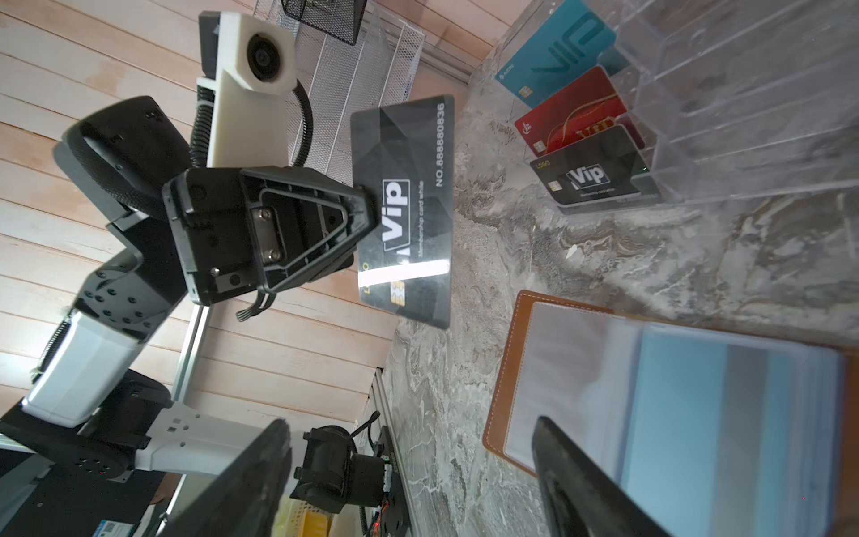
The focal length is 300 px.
Would moving the pale blue card at pixel (697, 419) a bit to the right, as the camera sees it, bring it sideways closer to the black VIP credit card at pixel (404, 209)?
no

With pixel x growing to the right, is the x of the black VIP credit card at pixel (404, 209) minus the x of the pale blue card at pixel (697, 419) positive or negative?
negative

